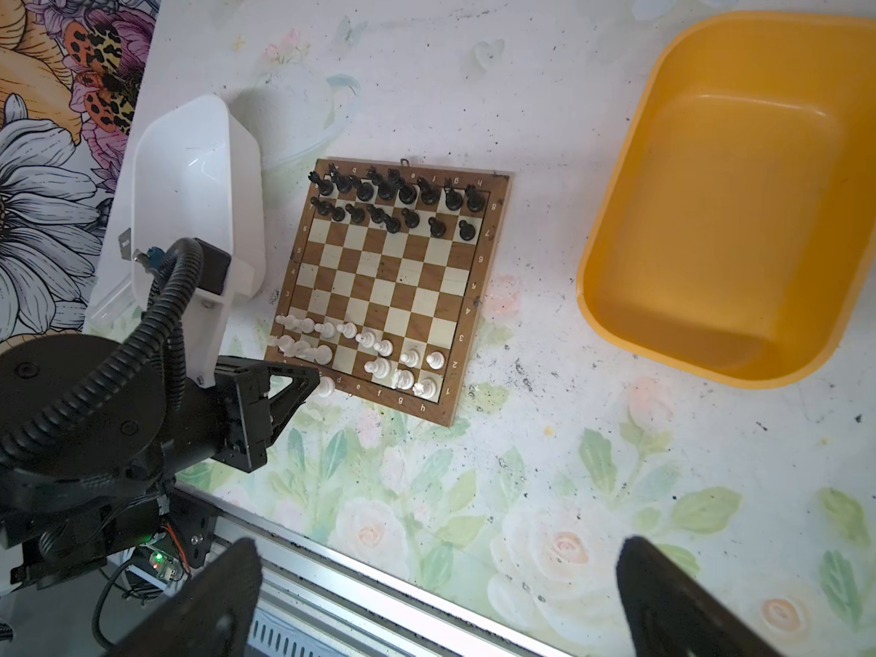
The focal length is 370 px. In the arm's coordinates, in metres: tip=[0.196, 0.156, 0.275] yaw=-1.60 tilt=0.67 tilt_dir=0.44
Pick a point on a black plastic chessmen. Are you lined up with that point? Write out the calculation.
Black plastic chessmen: at (396, 195)
Going straight down, the gripper lands at: (532, 439)
Gap right in the image ≈ -0.136 m
Gap up in the image ≈ 0.241 m
Image right, in the arm's axes = (cos(yaw), sin(yaw)) = (cos(-1.60), sin(-1.60)) = (-0.029, -1.000)
Image up, in the arm's axes = (-sin(yaw), cos(yaw)) = (1.000, -0.029)
Move = gap right * image right + gap up * image up = -0.136 * (-0.029, -1.000) + 0.241 * (1.000, -0.029) = (0.245, 0.129) m
Target = tip + move = (0.196, 0.156) + (0.245, 0.129) = (0.441, 0.285) m
Distance to move = sqrt(0.245^2 + 0.129^2) = 0.277 m
Lined up (within 0.02 m)? 0.277 >= 0.02, so no
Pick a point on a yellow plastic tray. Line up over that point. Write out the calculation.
Yellow plastic tray: at (749, 228)
Going straight down, the gripper lands at: (532, 439)
Gap right in the image ≈ 0.180 m
Gap up in the image ≈ 0.166 m
Image right, in the arm's axes = (cos(yaw), sin(yaw)) = (cos(-1.60), sin(-1.60)) = (-0.029, -1.000)
Image up, in the arm's axes = (-sin(yaw), cos(yaw)) = (1.000, -0.029)
Move = gap right * image right + gap up * image up = 0.180 * (-0.029, -1.000) + 0.166 * (1.000, -0.029) = (0.161, -0.185) m
Target = tip + move = (0.196, 0.156) + (0.161, -0.185) = (0.357, -0.029) m
Distance to move = sqrt(0.161^2 + (-0.185)^2) = 0.245 m
Lined up to begin with (within 0.02 m)? 0.245 >= 0.02, so no
